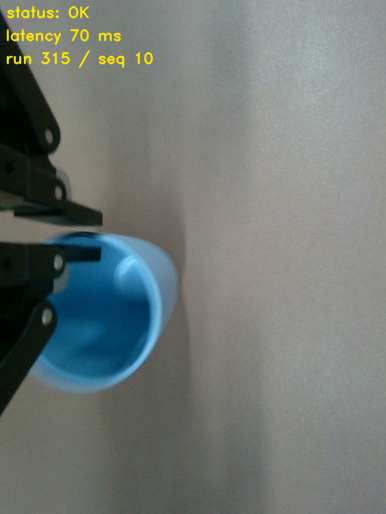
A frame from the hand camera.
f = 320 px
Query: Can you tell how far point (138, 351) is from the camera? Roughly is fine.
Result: 8 inches
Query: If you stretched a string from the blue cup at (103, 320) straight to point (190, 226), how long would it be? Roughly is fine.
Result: 4 inches
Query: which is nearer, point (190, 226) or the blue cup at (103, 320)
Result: The blue cup at (103, 320)
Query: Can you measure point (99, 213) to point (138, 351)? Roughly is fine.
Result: 3 inches
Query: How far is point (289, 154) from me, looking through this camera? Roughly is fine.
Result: 9 inches
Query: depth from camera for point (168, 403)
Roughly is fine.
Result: 10 inches
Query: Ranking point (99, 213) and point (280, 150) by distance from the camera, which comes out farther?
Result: Point (280, 150)
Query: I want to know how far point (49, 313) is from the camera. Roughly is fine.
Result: 4 inches
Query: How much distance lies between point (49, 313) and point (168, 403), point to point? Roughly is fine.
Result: 7 inches
